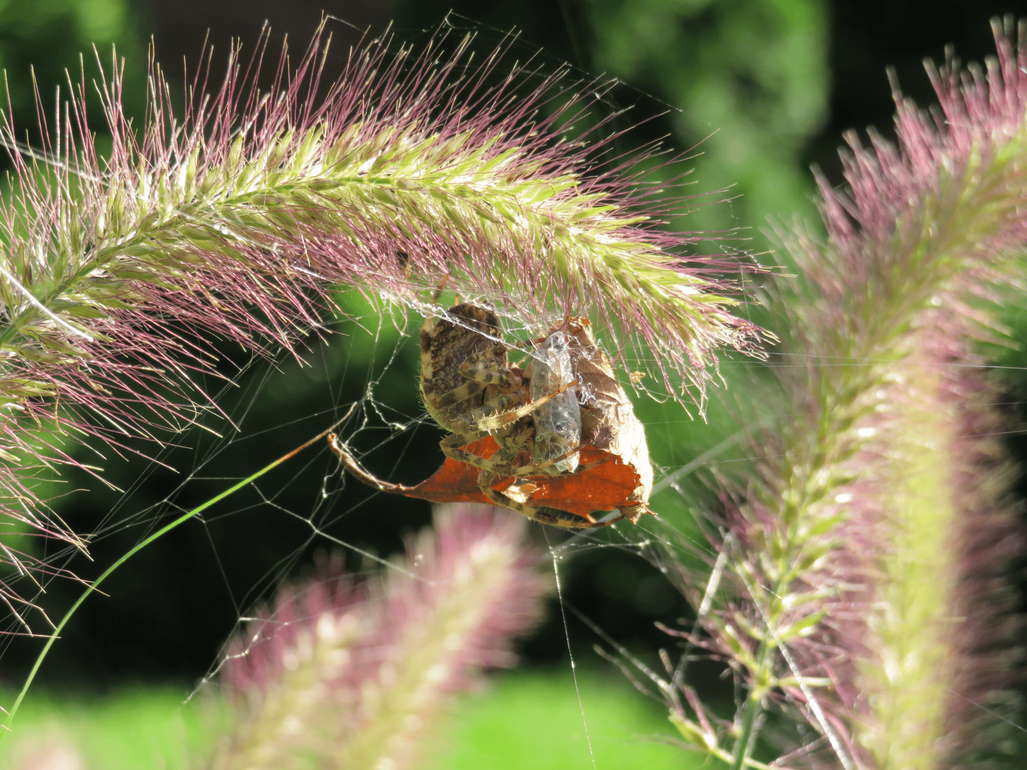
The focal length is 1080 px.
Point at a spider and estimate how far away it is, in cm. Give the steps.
Location: (501, 403)
Edge pixels: (438, 317), (585, 526)
Size in pixels = sqrt((585 - 438)^2 + (526 - 317)^2) = 256 px
True size ≈ 2.4 cm
Depth = focal length * true size / size in pixels = 1080 * 2.4 / 256 = 10.1 cm
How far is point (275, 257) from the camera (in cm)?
9.6
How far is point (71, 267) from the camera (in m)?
0.09
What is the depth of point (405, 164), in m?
0.10
